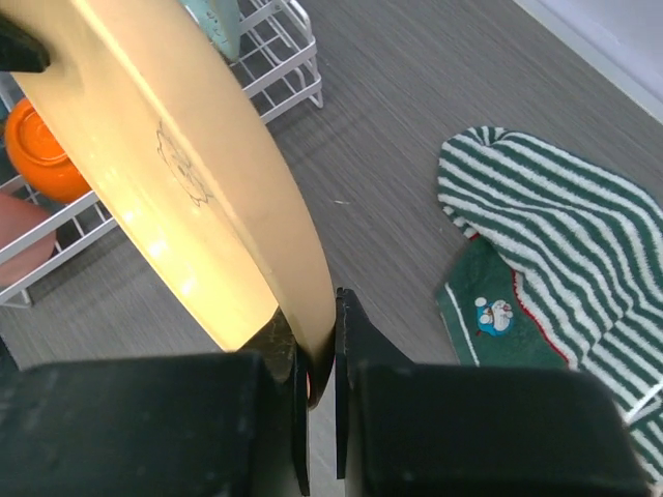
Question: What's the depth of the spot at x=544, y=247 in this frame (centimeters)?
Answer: Approximately 34.3 cm.

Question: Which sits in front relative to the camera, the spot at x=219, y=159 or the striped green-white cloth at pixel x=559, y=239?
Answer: Looks like the spot at x=219, y=159.

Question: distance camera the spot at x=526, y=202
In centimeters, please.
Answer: 37.1 cm from the camera.

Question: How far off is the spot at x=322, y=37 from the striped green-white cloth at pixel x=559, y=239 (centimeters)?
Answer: Best guess: 35.8 cm.

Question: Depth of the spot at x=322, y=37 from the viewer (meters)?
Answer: Roughly 0.494 m from the viewpoint.

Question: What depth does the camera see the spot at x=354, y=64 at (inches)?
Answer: 19.0 in.

